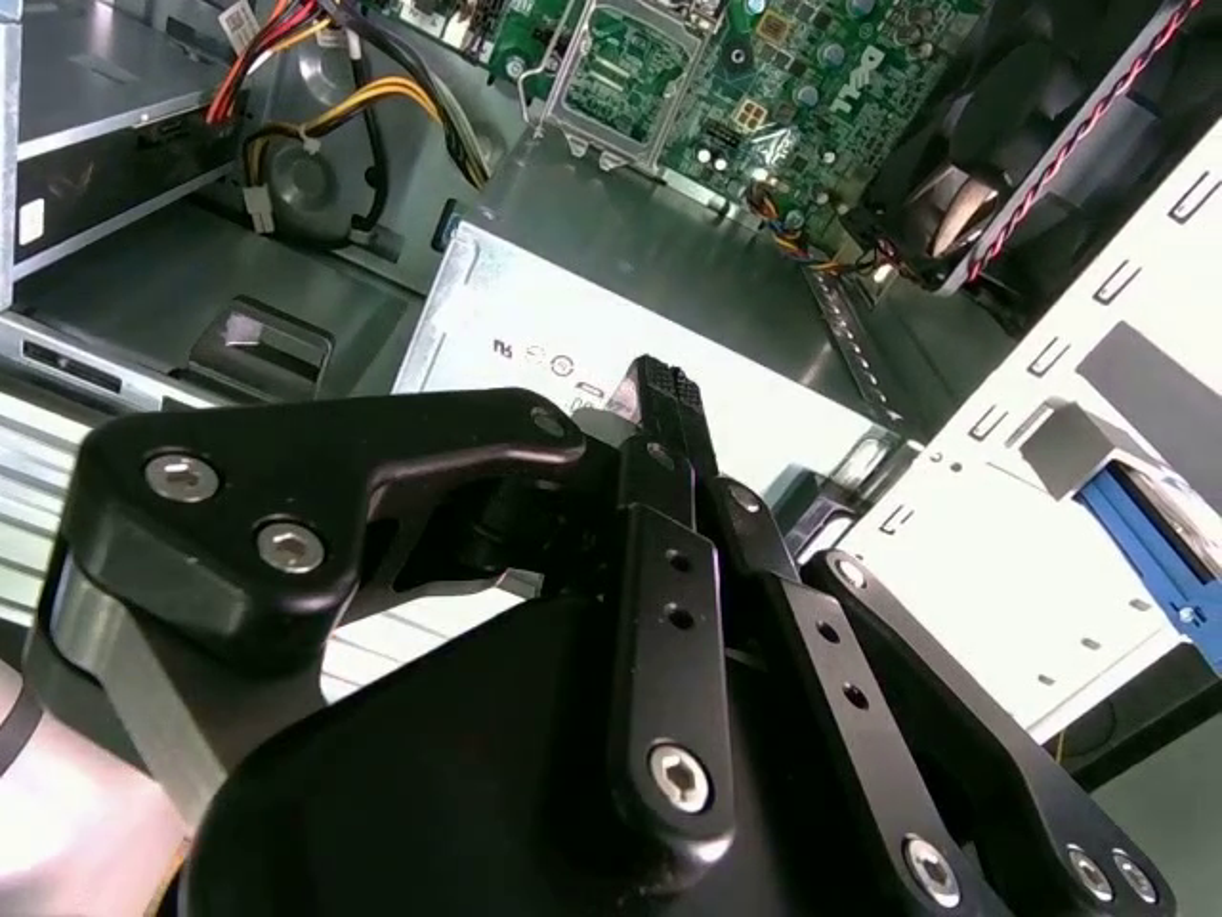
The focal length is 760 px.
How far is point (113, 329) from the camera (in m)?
0.254
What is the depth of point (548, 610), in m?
0.088
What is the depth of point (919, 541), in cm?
44.5
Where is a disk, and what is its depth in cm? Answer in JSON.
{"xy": [1152, 545], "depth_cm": 32.2}
